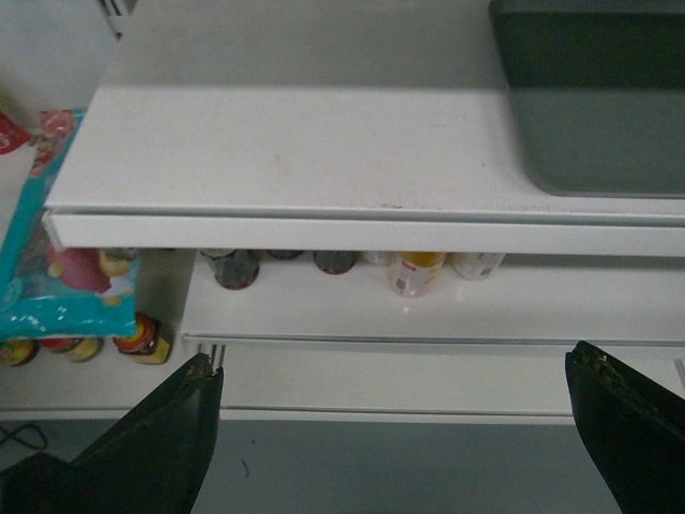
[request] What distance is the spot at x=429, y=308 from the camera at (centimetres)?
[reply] about 59.4 centimetres
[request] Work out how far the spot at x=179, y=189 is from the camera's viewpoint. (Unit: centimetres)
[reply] about 32.3 centimetres
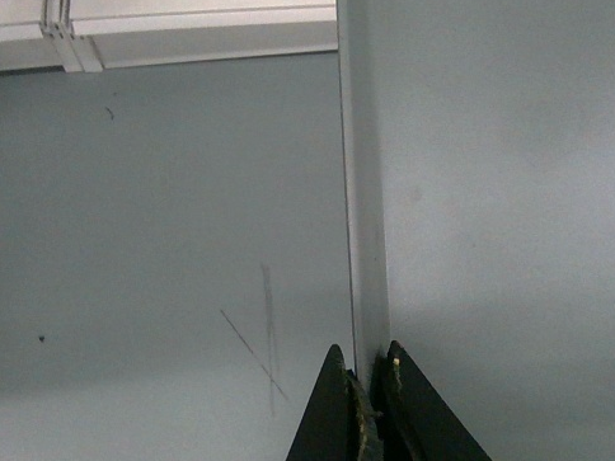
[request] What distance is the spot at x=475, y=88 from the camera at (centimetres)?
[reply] about 11.8 centimetres
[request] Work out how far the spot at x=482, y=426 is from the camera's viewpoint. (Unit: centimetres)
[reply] about 10.2 centimetres
